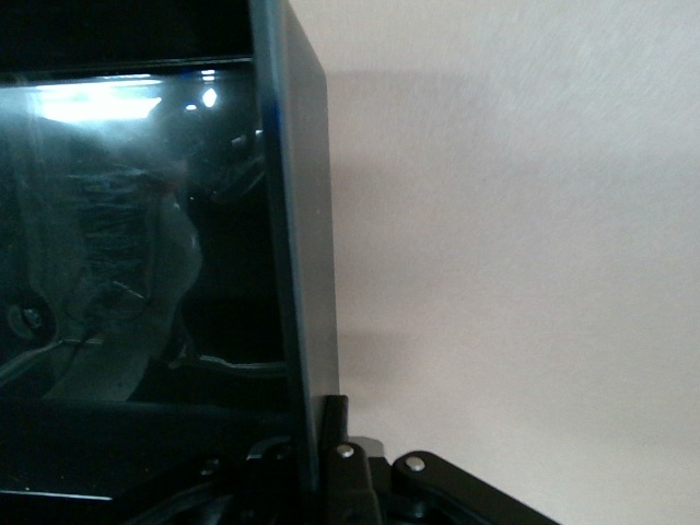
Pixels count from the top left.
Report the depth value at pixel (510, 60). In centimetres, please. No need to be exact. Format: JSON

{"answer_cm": 18}

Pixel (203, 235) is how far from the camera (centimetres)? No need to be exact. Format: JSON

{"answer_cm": 18}

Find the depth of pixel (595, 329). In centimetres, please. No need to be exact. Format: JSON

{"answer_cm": 21}

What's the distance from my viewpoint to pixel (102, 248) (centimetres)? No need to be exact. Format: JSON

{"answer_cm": 19}

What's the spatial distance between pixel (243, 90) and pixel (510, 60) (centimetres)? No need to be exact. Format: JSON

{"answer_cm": 11}

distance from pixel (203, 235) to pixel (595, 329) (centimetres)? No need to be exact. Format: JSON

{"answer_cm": 20}

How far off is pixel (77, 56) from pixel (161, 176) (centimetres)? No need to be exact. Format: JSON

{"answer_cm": 5}

